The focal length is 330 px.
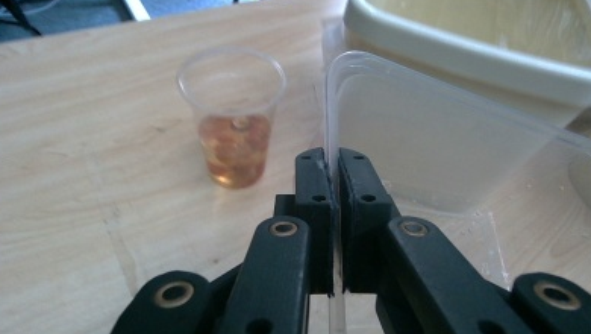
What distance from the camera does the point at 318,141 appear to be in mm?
318

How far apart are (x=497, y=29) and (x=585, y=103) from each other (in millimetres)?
148

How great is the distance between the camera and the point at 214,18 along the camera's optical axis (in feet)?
1.44

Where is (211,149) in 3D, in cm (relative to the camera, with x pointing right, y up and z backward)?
(-6.2, 1.3, -24.5)

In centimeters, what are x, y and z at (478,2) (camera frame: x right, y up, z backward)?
(16.1, 14.5, -28.5)

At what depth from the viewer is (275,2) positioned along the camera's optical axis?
1.599 feet

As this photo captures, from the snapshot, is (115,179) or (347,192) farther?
(115,179)

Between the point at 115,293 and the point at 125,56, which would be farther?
the point at 125,56

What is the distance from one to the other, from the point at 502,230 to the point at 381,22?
0.676 ft

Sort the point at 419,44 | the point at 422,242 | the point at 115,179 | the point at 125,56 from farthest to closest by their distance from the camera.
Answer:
the point at 125,56 > the point at 115,179 > the point at 419,44 > the point at 422,242

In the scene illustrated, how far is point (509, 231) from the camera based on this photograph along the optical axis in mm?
274

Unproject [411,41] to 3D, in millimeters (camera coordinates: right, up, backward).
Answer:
(64, 69, -180)

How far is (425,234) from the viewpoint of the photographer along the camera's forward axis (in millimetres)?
70

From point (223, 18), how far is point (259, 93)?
0.526ft

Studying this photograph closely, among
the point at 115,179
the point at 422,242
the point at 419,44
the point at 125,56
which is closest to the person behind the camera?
the point at 422,242

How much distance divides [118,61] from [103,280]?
9.82 inches

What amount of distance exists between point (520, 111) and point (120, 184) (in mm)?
289

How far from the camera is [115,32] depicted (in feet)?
1.30

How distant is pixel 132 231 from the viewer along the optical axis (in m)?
0.24

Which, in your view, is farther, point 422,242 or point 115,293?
point 115,293

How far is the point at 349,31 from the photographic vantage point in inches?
7.75

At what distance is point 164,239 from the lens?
242 mm

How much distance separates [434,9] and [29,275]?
1.254ft
